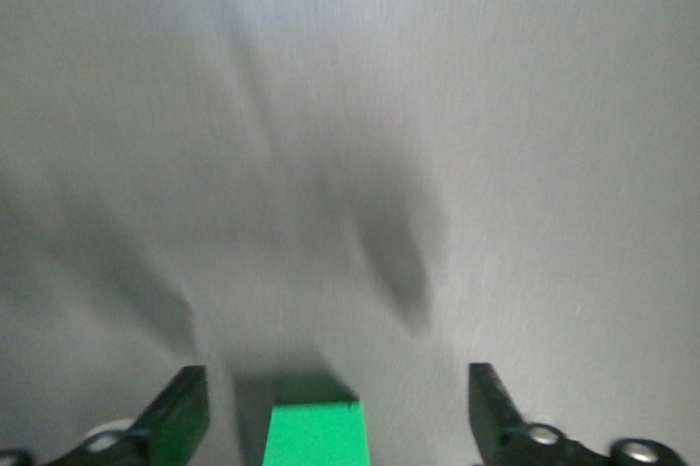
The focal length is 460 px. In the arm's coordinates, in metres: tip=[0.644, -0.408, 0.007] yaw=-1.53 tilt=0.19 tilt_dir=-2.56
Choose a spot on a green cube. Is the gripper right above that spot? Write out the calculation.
Green cube: pixel (314, 453)
Where the gripper would land: (338, 381)
Gap right in the image ≈ -0.008 m
Gap up in the image ≈ -0.011 m
Image right, in the arm's axes = (cos(yaw), sin(yaw)) = (cos(-1.53), sin(-1.53)) = (0.041, -0.999)
Image up, in the arm's axes = (-sin(yaw), cos(yaw)) = (0.999, 0.041)
Move = gap right × image right + gap up × image up = -0.008 × (0.041, -0.999) + (-0.011) × (0.999, 0.041) = (-0.011, 0.008) m
Goal = tip + move = (0.644, -0.408) + (-0.011, 0.008) = (0.633, -0.400) m
Length of the move = √((-0.011)² + 0.008²) = 0.014 m
Lined up (within 0.02 m)? 0.014 < 0.02, so yes
